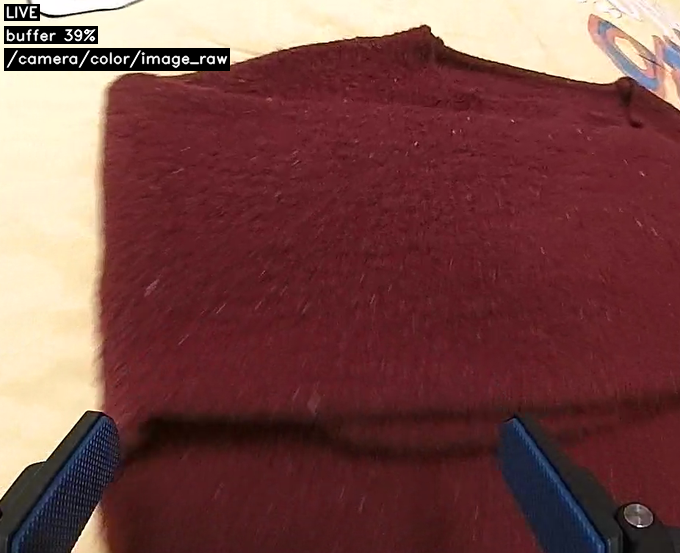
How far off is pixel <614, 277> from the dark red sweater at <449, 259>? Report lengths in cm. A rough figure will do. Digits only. 9
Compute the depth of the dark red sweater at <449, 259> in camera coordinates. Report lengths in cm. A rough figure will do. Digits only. 17
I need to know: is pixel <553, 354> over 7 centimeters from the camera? Yep.
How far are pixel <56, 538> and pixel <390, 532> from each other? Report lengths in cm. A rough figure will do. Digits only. 10
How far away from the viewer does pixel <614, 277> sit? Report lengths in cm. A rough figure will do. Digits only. 18
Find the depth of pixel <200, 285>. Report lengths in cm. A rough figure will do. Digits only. 16
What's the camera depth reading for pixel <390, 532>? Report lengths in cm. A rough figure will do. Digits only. 13
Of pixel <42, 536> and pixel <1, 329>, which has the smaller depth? pixel <42, 536>
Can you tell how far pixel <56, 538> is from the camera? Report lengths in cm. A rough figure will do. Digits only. 7
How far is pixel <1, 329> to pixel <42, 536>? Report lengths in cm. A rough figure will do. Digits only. 16
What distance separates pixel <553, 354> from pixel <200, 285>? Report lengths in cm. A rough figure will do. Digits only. 14
